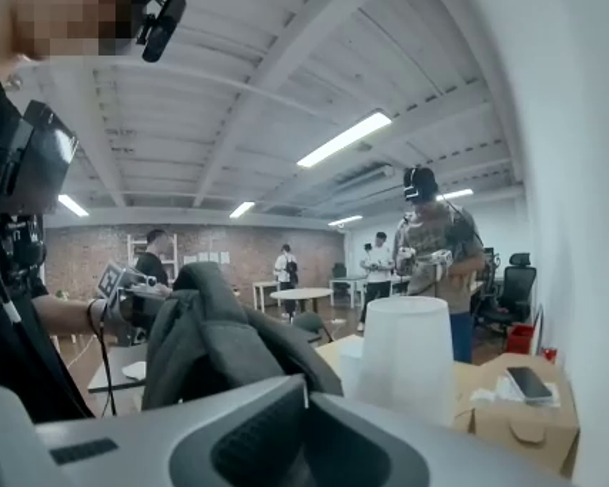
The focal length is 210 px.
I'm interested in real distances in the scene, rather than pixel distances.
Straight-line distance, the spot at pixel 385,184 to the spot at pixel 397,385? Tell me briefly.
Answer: Around 13.9 feet, point to point.
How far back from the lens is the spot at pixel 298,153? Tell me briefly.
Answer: Close to 11.0 feet.
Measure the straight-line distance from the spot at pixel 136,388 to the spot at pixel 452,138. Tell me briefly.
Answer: Approximately 14.3 feet.
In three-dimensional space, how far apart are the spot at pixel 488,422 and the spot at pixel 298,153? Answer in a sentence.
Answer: I get 11.8 feet.
